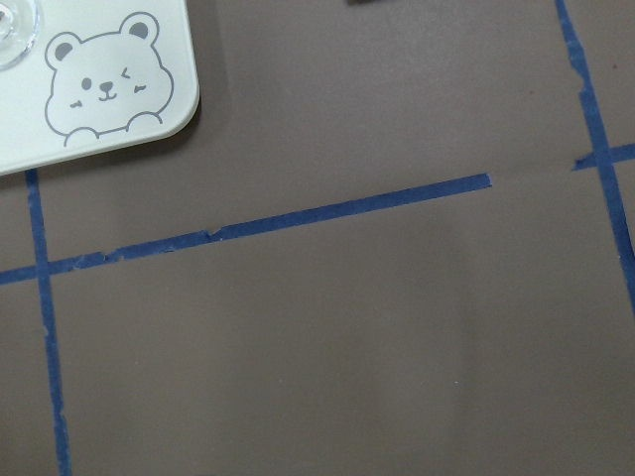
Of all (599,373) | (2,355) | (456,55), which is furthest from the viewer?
(2,355)

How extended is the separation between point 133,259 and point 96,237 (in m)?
0.033

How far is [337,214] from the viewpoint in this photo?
0.314 m

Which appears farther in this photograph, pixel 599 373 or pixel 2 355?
pixel 2 355

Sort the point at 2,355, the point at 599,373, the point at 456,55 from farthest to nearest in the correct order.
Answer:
the point at 2,355, the point at 456,55, the point at 599,373

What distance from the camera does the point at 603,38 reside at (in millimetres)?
302

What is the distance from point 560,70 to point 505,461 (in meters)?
0.255

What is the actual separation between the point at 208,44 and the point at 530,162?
0.241 meters

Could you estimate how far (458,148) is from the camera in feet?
1.009

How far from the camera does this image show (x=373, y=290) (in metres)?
0.306

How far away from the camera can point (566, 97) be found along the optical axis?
302mm

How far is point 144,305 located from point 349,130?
19.0 centimetres

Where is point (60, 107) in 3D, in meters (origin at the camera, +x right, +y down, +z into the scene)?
(-0.195, -0.097, 0.346)

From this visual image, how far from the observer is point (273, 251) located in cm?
31.7

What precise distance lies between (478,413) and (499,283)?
8.4cm

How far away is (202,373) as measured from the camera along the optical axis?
316mm

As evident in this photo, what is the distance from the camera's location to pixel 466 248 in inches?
11.86

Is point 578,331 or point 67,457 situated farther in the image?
point 67,457

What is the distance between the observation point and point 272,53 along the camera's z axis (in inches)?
13.02

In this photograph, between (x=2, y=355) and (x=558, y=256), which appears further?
(x=2, y=355)

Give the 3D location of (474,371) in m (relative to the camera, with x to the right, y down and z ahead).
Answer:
(0.100, 0.086, 0.294)

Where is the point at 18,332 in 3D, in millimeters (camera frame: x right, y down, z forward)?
(-220, 71, 335)

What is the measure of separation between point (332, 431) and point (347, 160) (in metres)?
0.182
